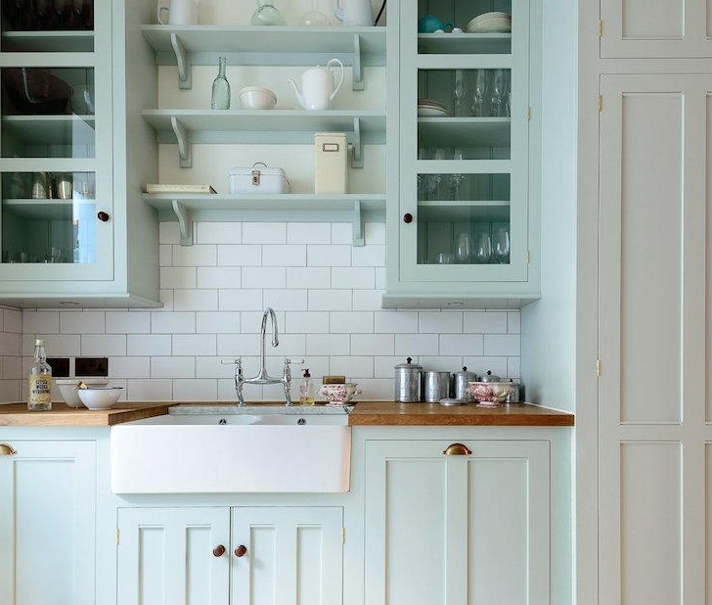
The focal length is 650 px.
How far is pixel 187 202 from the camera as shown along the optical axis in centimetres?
262

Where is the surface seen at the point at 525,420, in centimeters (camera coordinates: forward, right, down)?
(205, 54, 37)

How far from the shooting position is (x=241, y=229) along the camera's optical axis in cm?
282

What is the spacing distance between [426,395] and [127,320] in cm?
132

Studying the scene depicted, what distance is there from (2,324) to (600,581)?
2444mm

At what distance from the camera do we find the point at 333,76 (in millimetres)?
2831

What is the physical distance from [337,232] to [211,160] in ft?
2.06

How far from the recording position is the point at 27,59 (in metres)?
2.44

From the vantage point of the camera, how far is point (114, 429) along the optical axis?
6.66 feet

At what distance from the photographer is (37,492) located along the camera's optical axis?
2061 mm

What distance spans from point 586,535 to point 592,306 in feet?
2.33

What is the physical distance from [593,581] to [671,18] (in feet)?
5.79

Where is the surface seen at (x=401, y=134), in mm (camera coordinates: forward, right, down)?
(2492, 172, -636)

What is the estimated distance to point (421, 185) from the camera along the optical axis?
249cm

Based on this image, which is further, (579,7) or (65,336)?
(65,336)

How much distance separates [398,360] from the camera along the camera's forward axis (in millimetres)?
2813

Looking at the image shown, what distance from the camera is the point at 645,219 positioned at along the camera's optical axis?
204 cm

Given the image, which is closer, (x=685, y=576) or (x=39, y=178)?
(x=685, y=576)

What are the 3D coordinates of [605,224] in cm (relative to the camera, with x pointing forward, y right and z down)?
(204, 78, -24)

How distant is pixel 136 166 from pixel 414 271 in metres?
1.15
